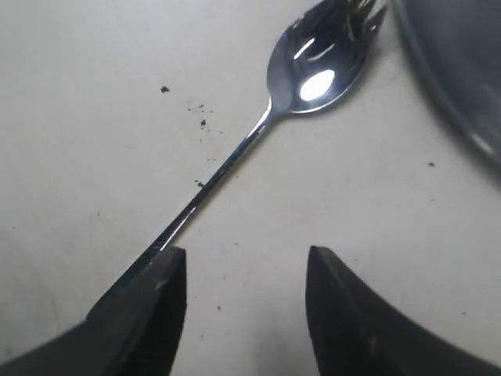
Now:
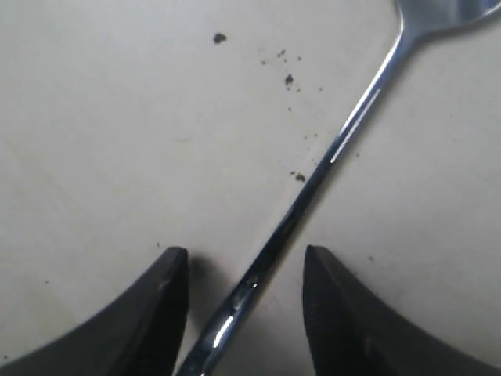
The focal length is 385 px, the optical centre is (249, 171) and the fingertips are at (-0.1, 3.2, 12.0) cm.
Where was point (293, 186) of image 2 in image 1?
[195, 189]
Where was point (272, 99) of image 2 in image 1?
[191, 133]
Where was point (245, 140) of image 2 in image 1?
[170, 155]
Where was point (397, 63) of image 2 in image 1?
[266, 125]
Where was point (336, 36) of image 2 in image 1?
[234, 103]
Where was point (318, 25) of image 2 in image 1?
[226, 94]
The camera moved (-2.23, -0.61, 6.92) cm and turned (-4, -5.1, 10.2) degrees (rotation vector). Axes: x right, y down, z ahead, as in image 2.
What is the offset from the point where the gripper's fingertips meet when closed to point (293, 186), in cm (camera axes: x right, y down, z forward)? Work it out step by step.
Match in image 1: (195, 189)
Lens distortion: small
With the camera's turn undone = (195, 189) rotated by (4, 5.1, -10.2) degrees = (231, 168)
Parallax in x = 231 − 293 = -62 px
Pixels from centre = 231 − 249 = -18 px
Depth = (focal length × move right − pixels from centre × move ahead) / parallax = (385 × (-2.23) − (-18) × 6.92) / (-62) = (-858.55 − (-124.56)) / (-62) = -733.99 / (-62) = 11.8 cm
Right of the camera = (x − centre x) × depth / focal length = (293 − 249) × 11.8 / 385 = 1.3 cm
Down from the camera = (y − centre y) × depth / focal length = (186 − 171) × 11.8 / 385 = 0.5 cm
Offset = (right, down, depth) − fingertips = (1.3, 0.5, 11.8) − (-0.1, 3.2, 12.0) = (1.4, -2.7, -0.2) cm
Would closing now pinch that exact spot? no
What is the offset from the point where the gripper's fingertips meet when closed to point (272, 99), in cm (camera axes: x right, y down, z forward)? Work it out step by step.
Match in image 1: (191, 133)
Lens distortion: small
With the camera's turn undone = (191, 133) rotated by (4, 5.1, -10.2) degrees = (217, 114)
Parallax in x = 217 − 272 = -55 px
Pixels from centre = 217 − 249 = -32 px
Depth = (focal length × move right − pixels from centre × move ahead) / parallax = (385 × (-2.23) − (-32) × 6.92) / (-55) = (-858.55 − (-221.44)) / (-55) = -637.11 / (-55) = 11.6 cm
Right of the camera = (x − centre x) × depth / focal length = (272 − 249) × 11.6 / 385 = 0.7 cm
Down from the camera = (y − centre y) × depth / focal length = (99 − 171) × 11.6 / 385 = -2.2 cm
Offset = (right, down, depth) − fingertips = (0.7, -2.2, 11.6) − (-0.1, 3.2, 12.0) = (0.8, -5.4, -0.4) cm
Would closing now pinch that exact spot? no
